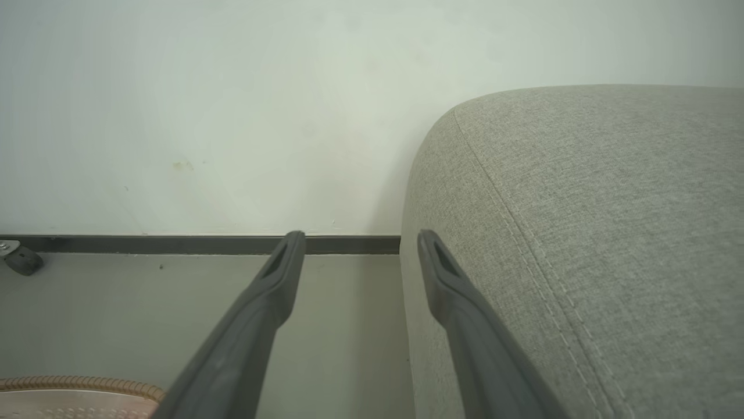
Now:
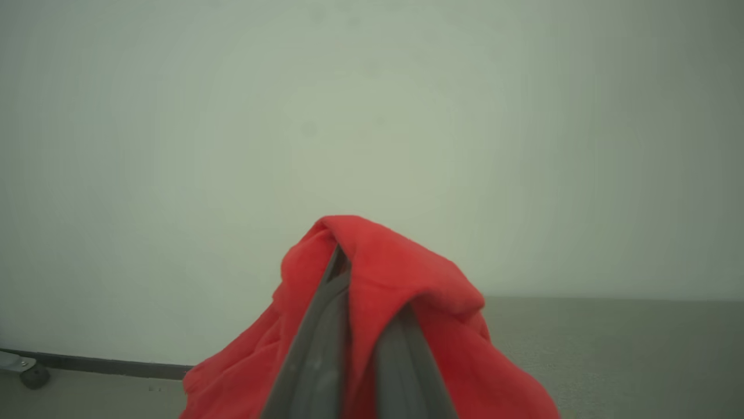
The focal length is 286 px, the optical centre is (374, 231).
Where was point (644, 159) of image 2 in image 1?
out of view
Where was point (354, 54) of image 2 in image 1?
out of view
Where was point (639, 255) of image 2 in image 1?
out of view
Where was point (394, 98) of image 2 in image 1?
out of view
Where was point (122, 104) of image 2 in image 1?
out of view
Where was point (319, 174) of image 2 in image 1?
out of view
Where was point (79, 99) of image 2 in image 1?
out of view
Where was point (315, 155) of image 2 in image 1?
out of view
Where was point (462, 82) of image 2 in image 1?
out of view
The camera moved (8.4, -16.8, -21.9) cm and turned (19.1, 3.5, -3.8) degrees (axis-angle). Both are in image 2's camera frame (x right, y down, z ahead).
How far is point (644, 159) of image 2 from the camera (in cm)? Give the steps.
Match in image 1: out of view, so can't triangulate
Estimated depth: about 48.3 cm
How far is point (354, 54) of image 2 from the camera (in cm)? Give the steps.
Match in image 1: out of view, so can't triangulate
Estimated depth: about 44.8 cm
